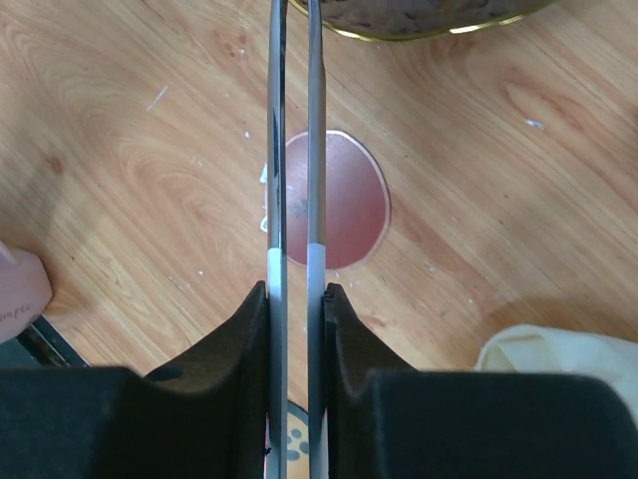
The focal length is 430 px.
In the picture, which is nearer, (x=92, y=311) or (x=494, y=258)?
(x=494, y=258)

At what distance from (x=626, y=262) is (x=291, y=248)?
0.19m

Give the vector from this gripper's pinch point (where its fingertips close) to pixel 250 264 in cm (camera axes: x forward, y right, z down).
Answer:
(14.5, -4.1, -0.1)

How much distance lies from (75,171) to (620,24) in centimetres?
35.6

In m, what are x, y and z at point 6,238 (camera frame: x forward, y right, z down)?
(0.354, -0.260, -0.001)

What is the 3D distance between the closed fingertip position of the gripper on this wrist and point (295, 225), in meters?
0.13

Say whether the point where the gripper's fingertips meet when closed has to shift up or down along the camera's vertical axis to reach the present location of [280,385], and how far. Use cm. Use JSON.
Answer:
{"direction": "down", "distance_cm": 2.1}

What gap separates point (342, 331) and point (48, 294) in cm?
32.9

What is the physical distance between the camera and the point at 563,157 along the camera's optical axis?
8.98 inches

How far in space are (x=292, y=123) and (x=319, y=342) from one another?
0.18 m

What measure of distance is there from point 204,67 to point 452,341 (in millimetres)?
235

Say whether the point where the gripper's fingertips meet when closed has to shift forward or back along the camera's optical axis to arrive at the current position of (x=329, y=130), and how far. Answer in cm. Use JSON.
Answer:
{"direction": "forward", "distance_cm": 11.1}

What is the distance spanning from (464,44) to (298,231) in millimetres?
144

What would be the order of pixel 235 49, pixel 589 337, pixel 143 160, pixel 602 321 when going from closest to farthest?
pixel 589 337
pixel 602 321
pixel 235 49
pixel 143 160

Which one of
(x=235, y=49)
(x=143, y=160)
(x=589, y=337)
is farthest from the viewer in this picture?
(x=143, y=160)

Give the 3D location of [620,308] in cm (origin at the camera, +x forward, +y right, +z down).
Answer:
(23.4, 16.6, 3.8)

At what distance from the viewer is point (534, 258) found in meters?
0.24

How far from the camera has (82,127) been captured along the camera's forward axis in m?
0.31

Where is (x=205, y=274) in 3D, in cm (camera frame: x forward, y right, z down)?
(30.5, -8.0, 2.5)

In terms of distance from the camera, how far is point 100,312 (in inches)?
13.35

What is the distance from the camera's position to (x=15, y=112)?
328 mm

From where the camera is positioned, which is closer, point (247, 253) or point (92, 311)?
point (247, 253)

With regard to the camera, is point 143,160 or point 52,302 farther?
point 52,302

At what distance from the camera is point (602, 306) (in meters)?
0.24

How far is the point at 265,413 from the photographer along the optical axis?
0.10 m

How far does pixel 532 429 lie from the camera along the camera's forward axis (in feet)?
0.10

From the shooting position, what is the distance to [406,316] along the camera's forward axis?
0.27m
